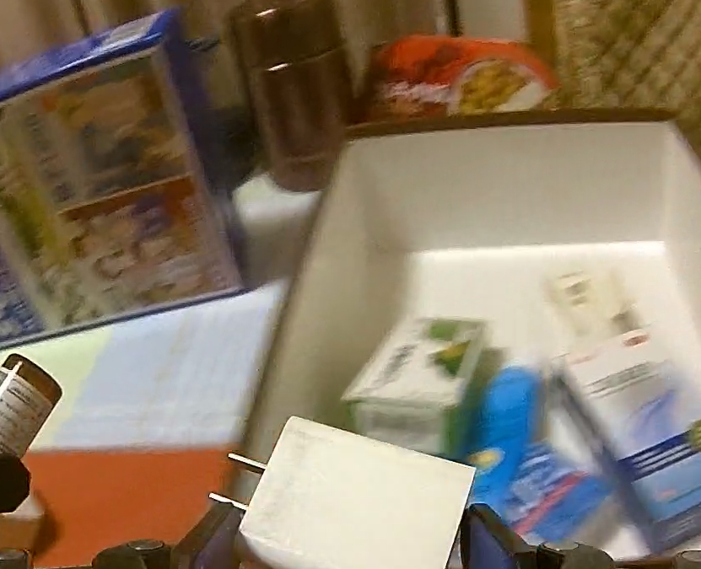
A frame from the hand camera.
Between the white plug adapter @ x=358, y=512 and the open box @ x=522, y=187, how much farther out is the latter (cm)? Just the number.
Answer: 33.6
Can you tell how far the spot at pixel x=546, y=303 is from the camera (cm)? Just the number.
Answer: 43.6
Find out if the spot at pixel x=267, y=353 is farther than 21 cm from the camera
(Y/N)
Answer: Y.
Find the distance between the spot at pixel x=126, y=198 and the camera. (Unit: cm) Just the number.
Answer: 45.1
